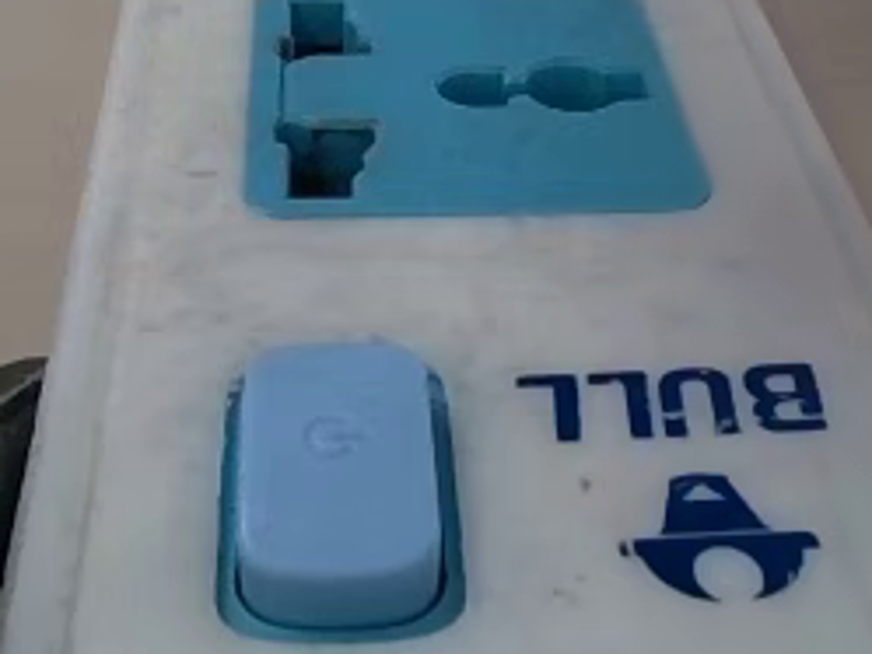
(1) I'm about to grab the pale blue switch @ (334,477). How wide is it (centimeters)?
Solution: It's about 1.1 cm across.
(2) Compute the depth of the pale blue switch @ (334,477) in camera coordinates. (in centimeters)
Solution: Depth: 6.9 cm.
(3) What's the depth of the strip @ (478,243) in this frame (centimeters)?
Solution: Somewhere near 8.7 cm.
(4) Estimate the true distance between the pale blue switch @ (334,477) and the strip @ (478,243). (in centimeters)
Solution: Straight line: 2.3 cm.
